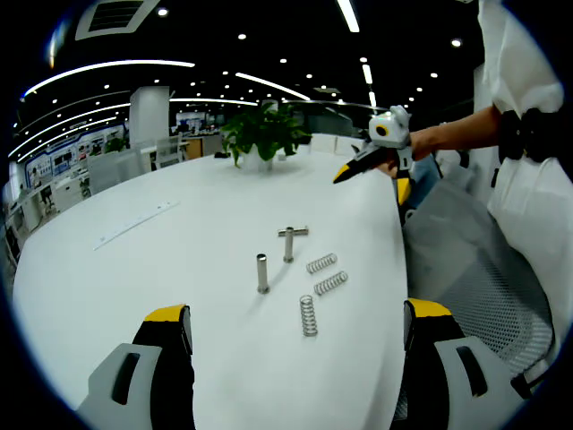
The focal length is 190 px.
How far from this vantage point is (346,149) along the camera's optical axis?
148.1 centimetres

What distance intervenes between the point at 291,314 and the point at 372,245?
8.70 inches

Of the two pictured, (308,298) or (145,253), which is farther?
(145,253)

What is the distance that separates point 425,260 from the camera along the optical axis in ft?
0.958

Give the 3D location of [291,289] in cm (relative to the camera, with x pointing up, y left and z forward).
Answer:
(-9.6, 0.3, 24.5)

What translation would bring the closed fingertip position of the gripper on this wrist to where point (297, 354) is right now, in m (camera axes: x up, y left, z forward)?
(-0.083, -0.001, 0.046)

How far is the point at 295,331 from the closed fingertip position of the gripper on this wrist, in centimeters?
9.9

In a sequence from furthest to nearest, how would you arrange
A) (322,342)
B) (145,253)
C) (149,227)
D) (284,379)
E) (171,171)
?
(171,171)
(149,227)
(145,253)
(322,342)
(284,379)

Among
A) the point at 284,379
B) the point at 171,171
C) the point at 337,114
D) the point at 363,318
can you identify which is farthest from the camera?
the point at 337,114

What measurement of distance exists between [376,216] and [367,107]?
6185 mm

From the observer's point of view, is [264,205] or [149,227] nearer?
[149,227]

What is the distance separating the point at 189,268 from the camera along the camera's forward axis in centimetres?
26.0

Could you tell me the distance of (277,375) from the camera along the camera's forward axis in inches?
5.40

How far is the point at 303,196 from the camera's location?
0.553m

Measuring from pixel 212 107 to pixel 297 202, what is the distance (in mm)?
6662

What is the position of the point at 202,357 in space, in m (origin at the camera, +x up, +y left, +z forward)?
(-0.145, 0.095, 0.141)

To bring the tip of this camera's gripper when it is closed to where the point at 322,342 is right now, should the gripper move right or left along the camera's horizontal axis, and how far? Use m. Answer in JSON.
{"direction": "right", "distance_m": 0.028}

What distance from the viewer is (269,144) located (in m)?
0.699

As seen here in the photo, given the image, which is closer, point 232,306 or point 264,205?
point 232,306

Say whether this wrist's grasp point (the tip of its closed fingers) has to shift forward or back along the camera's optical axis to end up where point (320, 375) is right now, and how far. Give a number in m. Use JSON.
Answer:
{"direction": "forward", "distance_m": 0.023}

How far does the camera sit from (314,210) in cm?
47.0

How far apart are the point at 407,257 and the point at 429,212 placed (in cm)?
11.2

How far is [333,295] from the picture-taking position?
239 millimetres

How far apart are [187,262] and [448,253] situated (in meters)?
0.445

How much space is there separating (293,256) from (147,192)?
24.22 inches

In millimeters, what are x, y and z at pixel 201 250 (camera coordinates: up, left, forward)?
(-55, 161, 302)

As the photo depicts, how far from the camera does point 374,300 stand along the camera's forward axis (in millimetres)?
228
